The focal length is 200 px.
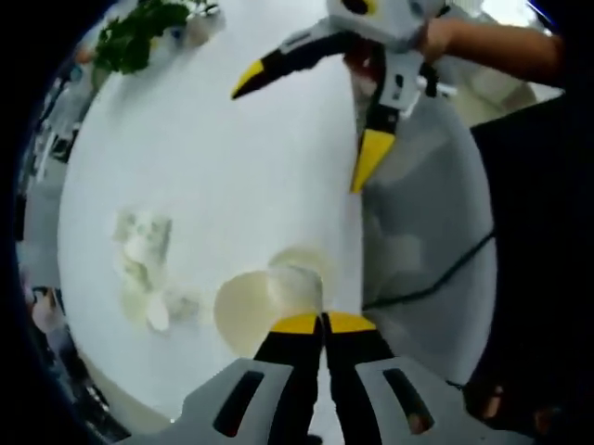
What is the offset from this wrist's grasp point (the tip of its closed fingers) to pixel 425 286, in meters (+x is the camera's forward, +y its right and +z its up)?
(0.097, 0.143, -0.025)

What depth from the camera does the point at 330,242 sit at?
28.7cm

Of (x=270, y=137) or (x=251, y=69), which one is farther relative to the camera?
(x=270, y=137)

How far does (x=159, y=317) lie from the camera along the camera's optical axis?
0.182 meters

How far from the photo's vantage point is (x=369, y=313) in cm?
29.3

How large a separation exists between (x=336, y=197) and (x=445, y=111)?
0.666 feet

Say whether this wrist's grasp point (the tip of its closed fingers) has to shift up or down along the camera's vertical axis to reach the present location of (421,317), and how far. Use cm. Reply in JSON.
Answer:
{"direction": "down", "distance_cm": 6.8}

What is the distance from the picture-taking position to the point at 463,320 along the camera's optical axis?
165 mm

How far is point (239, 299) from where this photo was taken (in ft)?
0.338

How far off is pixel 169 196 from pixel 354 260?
33.7 cm

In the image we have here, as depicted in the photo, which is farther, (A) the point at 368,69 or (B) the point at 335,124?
(B) the point at 335,124

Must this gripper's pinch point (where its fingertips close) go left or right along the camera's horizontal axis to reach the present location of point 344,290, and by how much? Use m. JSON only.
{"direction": "right", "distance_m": 0.044}

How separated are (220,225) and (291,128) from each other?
196mm

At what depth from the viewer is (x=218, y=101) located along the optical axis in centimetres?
29.8

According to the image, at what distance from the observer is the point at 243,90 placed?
0.510 ft

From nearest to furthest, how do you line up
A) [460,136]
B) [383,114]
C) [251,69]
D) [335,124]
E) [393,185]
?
[383,114] < [251,69] < [460,136] < [393,185] < [335,124]

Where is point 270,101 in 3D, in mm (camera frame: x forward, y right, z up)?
(302, -86, 233)

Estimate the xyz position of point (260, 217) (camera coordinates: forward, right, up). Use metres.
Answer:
(0.285, -0.084, 0.016)

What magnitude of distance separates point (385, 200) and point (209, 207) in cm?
27.8

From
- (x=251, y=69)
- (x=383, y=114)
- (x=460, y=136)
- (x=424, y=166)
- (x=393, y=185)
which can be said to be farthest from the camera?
(x=393, y=185)

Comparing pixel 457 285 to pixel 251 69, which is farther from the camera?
pixel 457 285

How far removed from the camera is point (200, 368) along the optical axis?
0.254m

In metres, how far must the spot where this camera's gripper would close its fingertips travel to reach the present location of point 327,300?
0.167

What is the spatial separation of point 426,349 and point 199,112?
21.87 inches

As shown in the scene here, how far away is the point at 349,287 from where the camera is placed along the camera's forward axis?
0.929ft

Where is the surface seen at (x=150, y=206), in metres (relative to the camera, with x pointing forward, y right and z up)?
(0.275, -0.316, 0.042)

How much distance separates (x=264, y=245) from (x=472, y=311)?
29.2 cm
